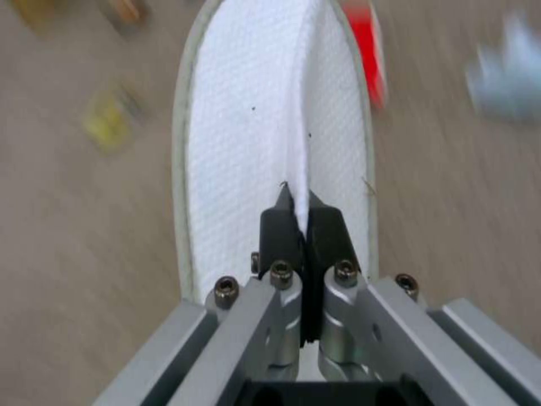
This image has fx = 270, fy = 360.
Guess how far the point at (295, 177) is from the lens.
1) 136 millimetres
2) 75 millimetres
1) 136 millimetres
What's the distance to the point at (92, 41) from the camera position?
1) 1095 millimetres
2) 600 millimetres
2) 600 millimetres
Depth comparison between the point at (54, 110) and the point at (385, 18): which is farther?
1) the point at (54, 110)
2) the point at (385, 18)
1) the point at (54, 110)
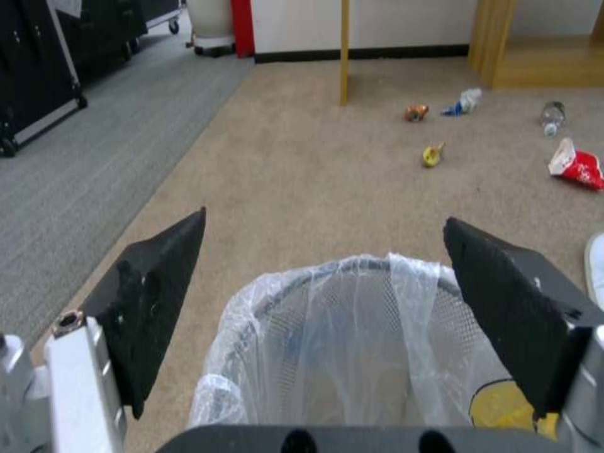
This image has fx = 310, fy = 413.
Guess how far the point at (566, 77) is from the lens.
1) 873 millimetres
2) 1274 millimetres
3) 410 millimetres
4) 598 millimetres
2) 1274 millimetres
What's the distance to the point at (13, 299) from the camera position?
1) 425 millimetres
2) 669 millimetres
2) 669 millimetres
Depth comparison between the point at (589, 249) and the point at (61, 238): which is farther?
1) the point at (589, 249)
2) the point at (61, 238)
2) the point at (61, 238)
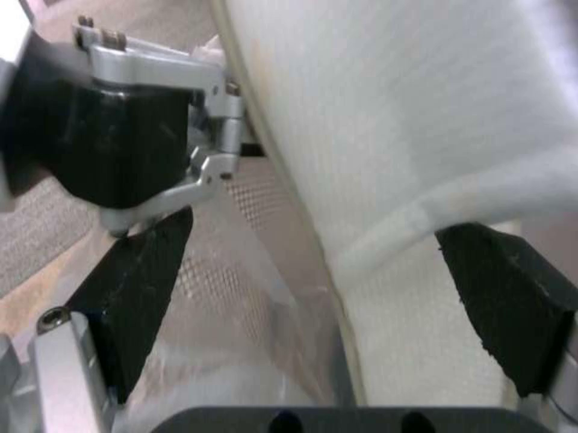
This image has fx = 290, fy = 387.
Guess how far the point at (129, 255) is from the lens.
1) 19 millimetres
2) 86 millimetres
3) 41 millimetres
2) 86 millimetres
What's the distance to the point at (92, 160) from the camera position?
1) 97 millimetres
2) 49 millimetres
1) 97 millimetres
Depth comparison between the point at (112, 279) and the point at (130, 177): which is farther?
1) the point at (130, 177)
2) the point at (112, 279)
1) the point at (130, 177)
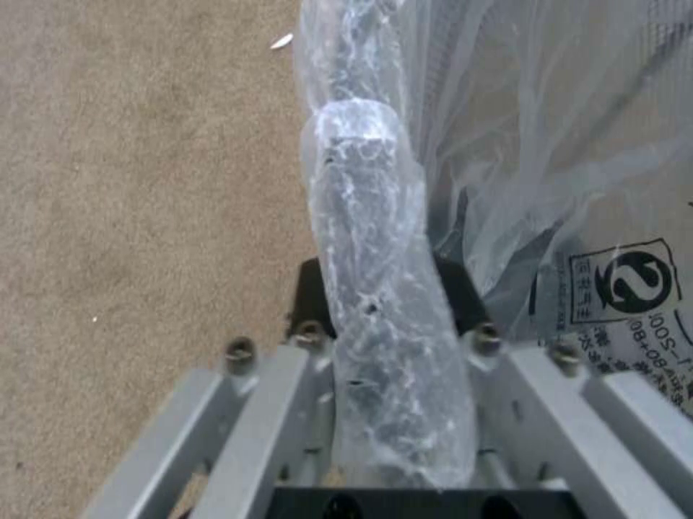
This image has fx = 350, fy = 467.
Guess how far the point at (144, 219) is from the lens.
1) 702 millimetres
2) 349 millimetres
2) 349 millimetres
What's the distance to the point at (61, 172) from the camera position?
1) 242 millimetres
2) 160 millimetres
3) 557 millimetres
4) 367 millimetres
4) 367 millimetres
